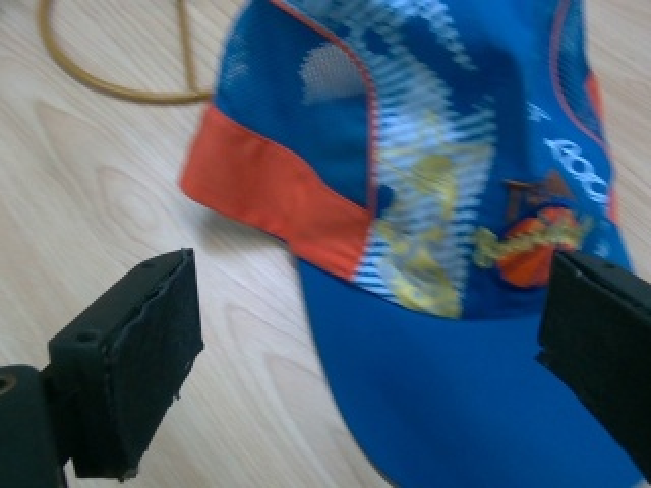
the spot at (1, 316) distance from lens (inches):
7.4
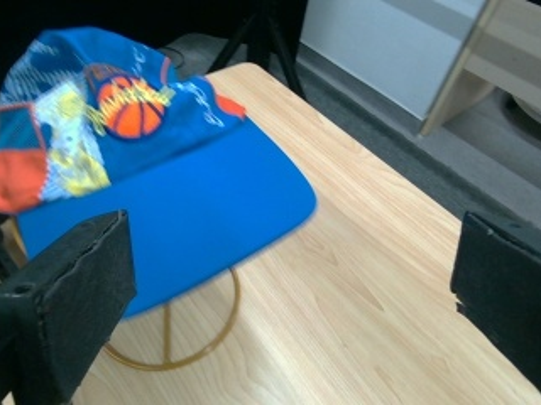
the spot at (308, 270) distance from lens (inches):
17.0
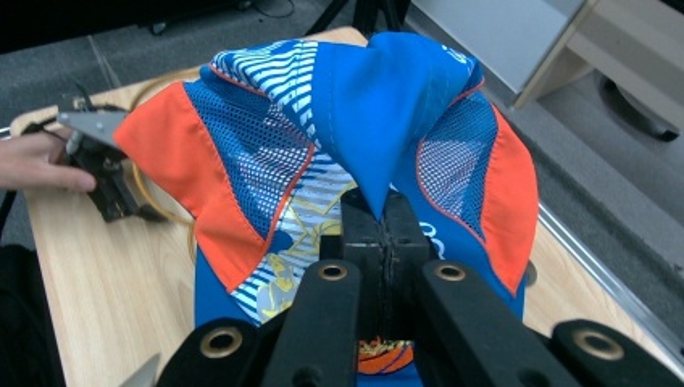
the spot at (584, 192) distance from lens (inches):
52.6
